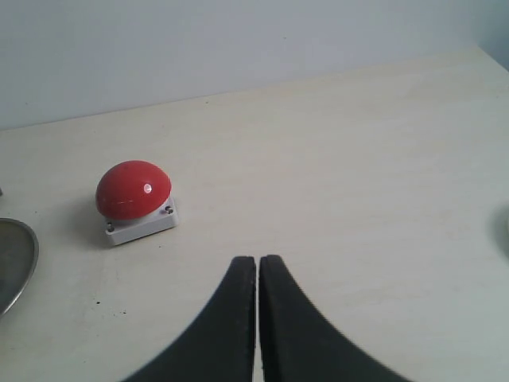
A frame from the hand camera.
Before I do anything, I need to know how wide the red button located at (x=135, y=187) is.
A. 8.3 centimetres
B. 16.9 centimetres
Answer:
A.
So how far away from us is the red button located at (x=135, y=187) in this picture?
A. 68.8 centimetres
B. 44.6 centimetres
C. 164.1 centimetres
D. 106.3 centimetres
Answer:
B.
